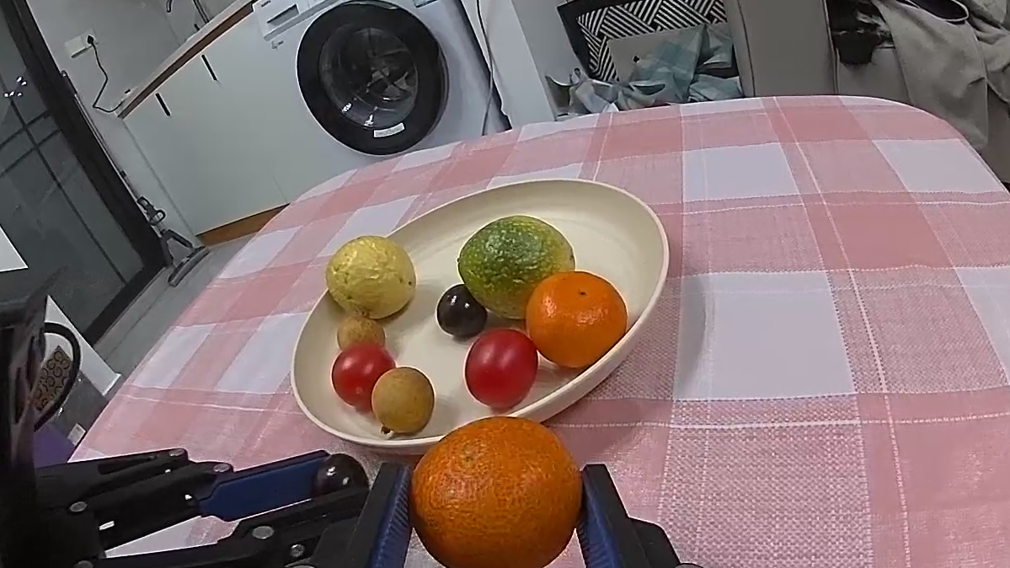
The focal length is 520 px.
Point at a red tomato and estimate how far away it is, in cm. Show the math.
Location: (503, 359)
Opposite edges: (480, 401), (522, 332)
Size in the image = √((522 - 480)² + (401 - 332)²) = 81 px
Real size ≈ 3.1 cm
Depth = focal length × real size / size in the image = 520 × 3.1 / 81 = 19.9 cm
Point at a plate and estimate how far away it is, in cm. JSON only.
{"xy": [616, 233], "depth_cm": 26.4}
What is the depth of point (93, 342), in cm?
179.7
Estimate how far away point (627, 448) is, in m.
0.18
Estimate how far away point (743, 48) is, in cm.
84.4
